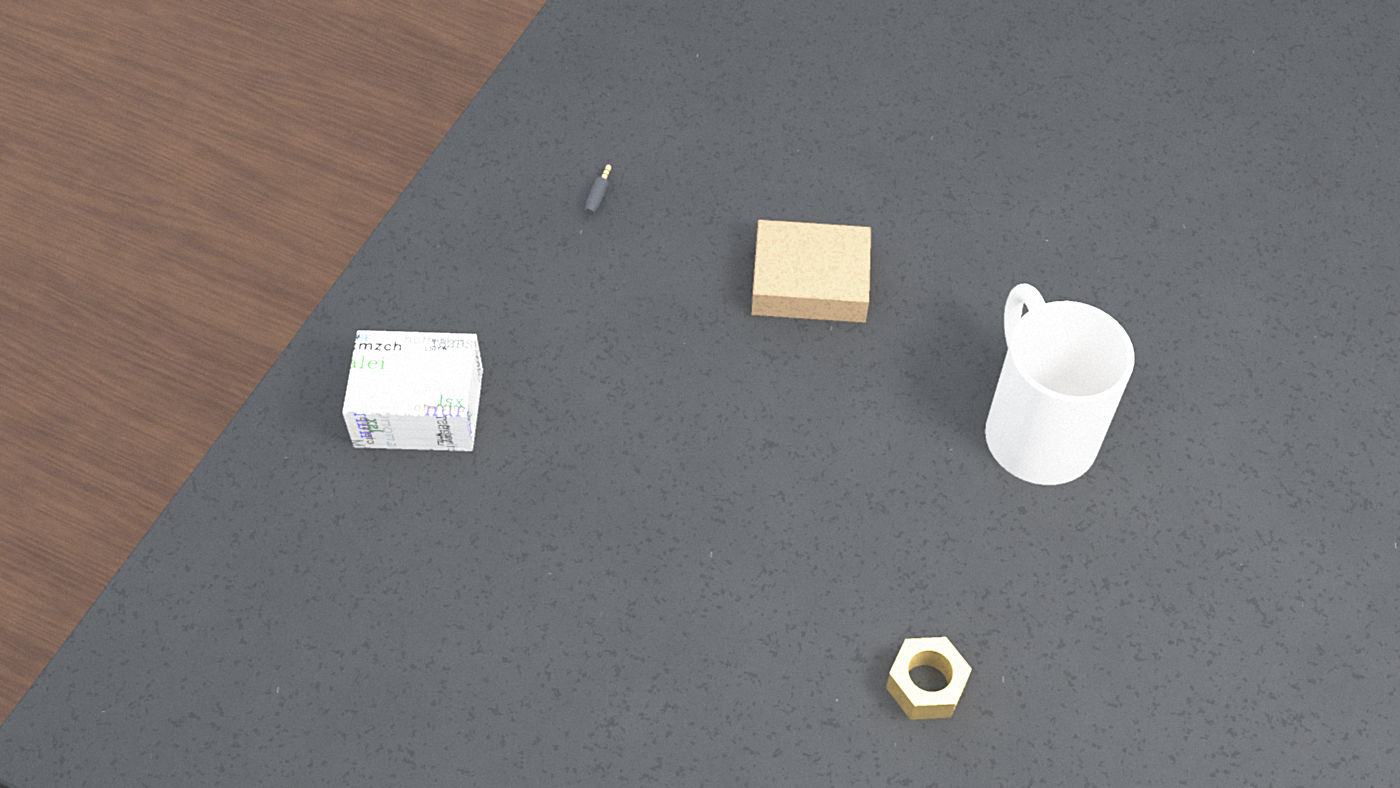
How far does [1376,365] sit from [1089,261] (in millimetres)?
188

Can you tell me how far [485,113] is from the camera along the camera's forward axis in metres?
1.13

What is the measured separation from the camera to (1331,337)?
1.03 meters

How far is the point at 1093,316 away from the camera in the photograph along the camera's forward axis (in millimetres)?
928

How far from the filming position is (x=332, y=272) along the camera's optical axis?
200.2 centimetres

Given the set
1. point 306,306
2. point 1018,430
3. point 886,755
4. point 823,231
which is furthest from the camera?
point 306,306

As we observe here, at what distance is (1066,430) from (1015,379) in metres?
0.04

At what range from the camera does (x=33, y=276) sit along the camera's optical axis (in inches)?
78.50

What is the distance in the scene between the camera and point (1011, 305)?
974mm

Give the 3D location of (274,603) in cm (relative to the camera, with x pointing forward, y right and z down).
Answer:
(92.0, -24.2, 11.9)

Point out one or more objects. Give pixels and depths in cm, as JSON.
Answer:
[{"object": "plug", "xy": [597, 192], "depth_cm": 107.7}, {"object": "mug", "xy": [1064, 365], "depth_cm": 97.5}]

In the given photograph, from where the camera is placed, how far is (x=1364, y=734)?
88.4 cm

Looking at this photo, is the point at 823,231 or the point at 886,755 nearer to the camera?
the point at 886,755

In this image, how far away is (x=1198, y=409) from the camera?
1.00 metres

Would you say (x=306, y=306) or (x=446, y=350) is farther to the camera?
(x=306, y=306)

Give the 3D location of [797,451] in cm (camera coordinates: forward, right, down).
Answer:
(97.9, 5.9, 3.5)

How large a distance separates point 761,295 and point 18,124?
1484 mm
